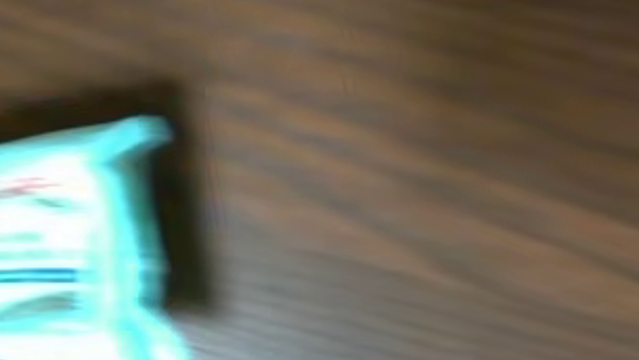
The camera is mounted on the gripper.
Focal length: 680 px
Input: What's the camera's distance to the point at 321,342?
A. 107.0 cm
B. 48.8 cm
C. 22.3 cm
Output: C. 22.3 cm
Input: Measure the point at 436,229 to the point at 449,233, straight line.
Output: 0.4 cm
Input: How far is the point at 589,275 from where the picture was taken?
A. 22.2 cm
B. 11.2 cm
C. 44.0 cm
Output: A. 22.2 cm
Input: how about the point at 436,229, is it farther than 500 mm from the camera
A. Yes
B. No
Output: B. No
